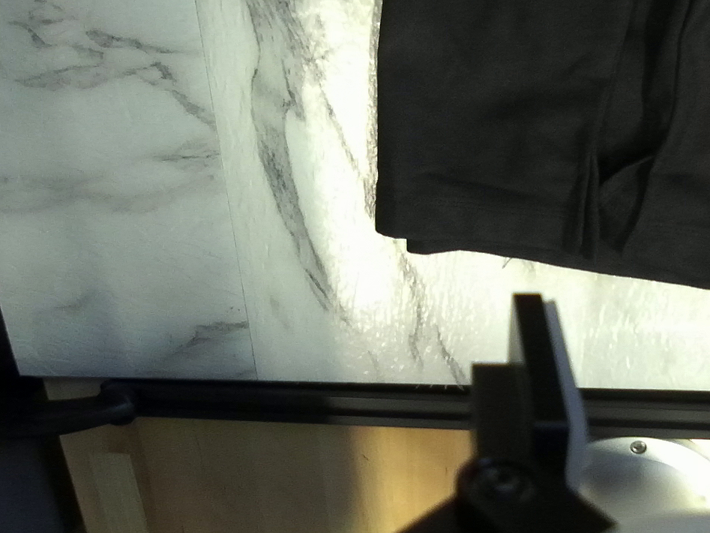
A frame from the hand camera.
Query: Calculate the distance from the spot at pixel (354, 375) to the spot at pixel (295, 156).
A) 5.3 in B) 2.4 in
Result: A
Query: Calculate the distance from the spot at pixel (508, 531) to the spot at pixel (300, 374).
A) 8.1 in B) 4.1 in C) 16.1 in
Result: C
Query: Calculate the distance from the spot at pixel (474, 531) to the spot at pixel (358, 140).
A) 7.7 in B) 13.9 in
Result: B
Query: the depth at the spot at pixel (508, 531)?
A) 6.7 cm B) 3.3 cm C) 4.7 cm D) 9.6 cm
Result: D
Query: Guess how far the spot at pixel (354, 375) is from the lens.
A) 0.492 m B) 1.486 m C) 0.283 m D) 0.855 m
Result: A
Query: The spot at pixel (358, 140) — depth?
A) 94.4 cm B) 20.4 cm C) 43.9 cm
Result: C
